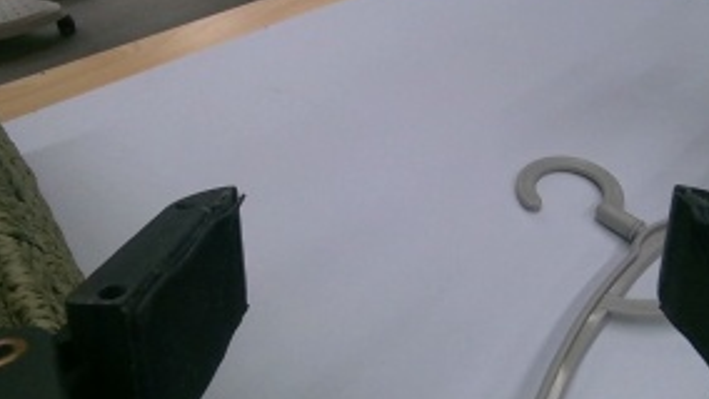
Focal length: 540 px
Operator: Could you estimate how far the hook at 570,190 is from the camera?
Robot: 33.1 cm
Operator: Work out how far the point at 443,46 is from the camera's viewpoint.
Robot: 46.5 cm
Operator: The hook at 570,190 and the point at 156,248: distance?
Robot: 30.1 cm
